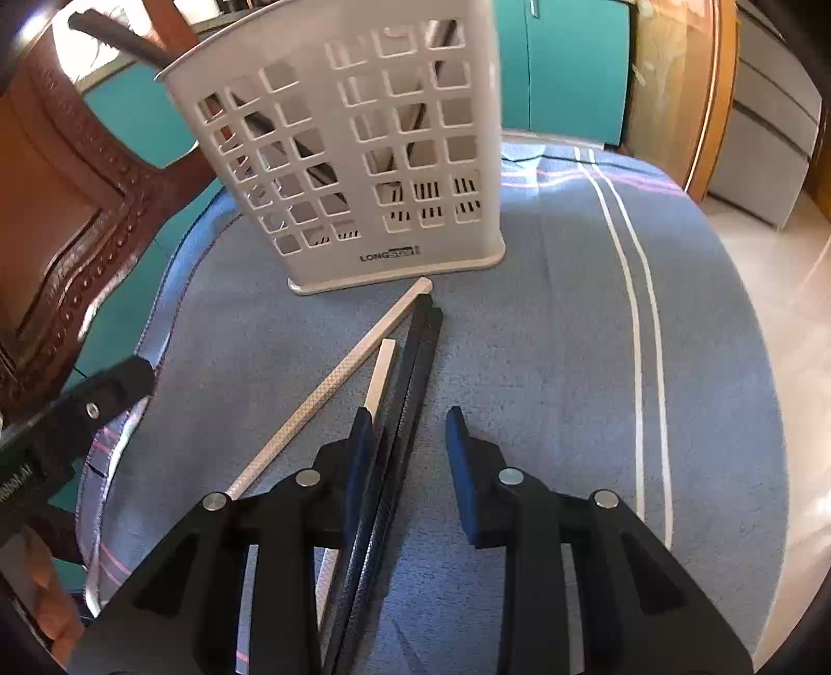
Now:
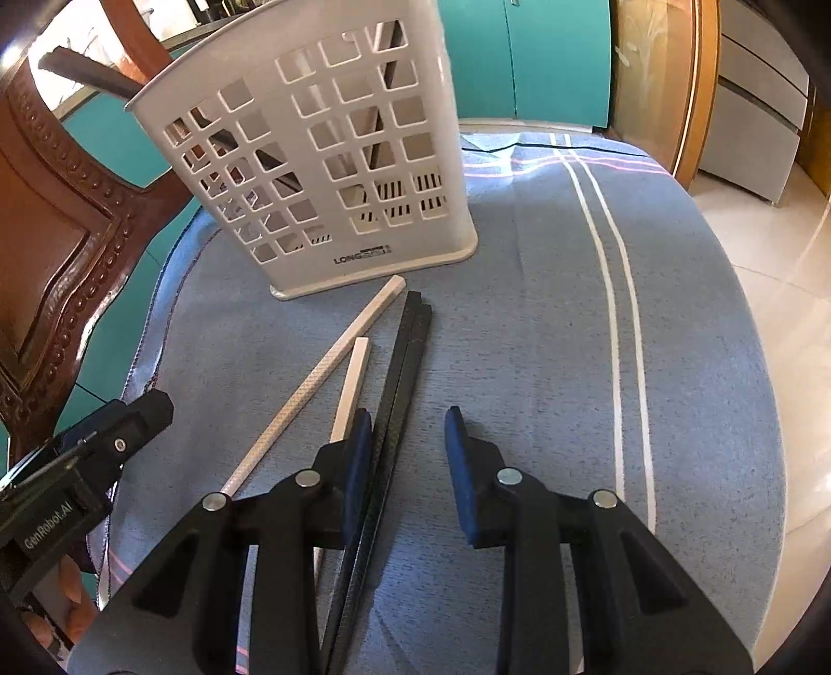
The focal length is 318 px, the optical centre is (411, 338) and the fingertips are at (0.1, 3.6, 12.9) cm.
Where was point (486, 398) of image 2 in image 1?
[513, 406]
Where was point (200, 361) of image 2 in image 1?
[210, 352]
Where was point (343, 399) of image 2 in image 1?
[368, 400]
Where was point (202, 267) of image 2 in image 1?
[217, 255]
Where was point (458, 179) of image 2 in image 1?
[495, 185]
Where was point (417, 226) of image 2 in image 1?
[449, 229]
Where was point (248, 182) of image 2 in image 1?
[281, 168]
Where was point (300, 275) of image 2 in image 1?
[323, 271]
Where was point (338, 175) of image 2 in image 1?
[376, 170]
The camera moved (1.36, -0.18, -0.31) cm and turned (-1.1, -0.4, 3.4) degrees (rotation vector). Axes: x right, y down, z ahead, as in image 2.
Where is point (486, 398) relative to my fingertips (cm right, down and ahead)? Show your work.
In image 1: (513, 406)
Lens distortion: too large to triangulate
Depth by eye ≈ 12.6 cm
Right of the camera ≈ 3.1 cm
Down from the camera ≈ 2.5 cm
Offset = (right, down, depth) - fingertips = (3.1, 2.5, 12.6) - (0.1, 3.6, 12.9) = (3.0, -1.1, -0.3) cm
Between the fingers? maybe
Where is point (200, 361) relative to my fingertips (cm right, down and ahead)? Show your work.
In image 1: (210, 352)
Lens distortion: too large to triangulate
Depth by eye ≈ 17.1 cm
Right of the camera ≈ -13.6 cm
Down from the camera ≈ 1.5 cm
Offset = (right, down, depth) - fingertips = (-13.6, 1.5, 17.1) - (0.1, 3.6, 12.9) = (-13.7, -2.1, 4.2) cm
Between the fingers? no
